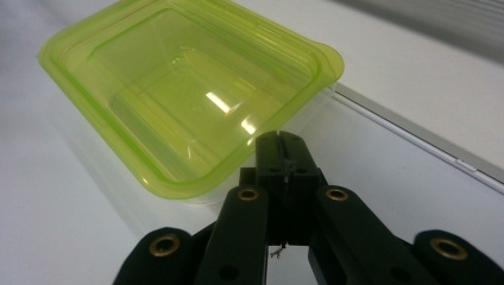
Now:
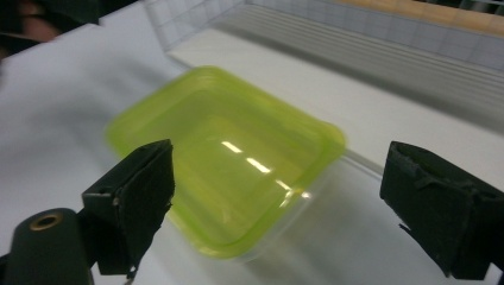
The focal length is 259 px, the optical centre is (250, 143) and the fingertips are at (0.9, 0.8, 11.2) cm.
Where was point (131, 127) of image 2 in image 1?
[77, 50]
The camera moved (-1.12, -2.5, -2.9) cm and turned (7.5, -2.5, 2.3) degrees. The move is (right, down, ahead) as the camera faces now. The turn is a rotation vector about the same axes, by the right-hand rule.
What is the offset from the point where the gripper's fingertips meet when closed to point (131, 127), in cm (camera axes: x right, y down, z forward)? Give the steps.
Match in image 1: (77, 50)
Lens distortion: small
With the camera's turn undone = (77, 50) rotated by (-7.5, 2.5, -2.3) degrees = (96, 95)
Shift in x = 96 − 131 = -35 px
Pixels from centre = 96 − 250 = -154 px
Depth = (focal length × move right − pixels from centre × move ahead) ÷ shift = (259 × (-1.12) − (-154) × (-2.9)) ÷ (-35) = (-290.08 − 446.6) ÷ (-35) = -736.68 ÷ (-35) = 21.0 cm
Right of the camera = (x − centre x) × depth ÷ focal length = (131 − 250) × 21.0 ÷ 259 = -9.6 cm
Down from the camera = (y − centre y) × depth ÷ focal length = (127 − 143) × 21.0 ÷ 259 = -1.3 cm
From the fingertips = (right, down, depth) − fingertips = (-9.6, -1.3, 21.0) − (0.9, 0.8, 11.2) = (-10.5, -2.1, 9.8) cm
Would closing now pinch that exact spot? no
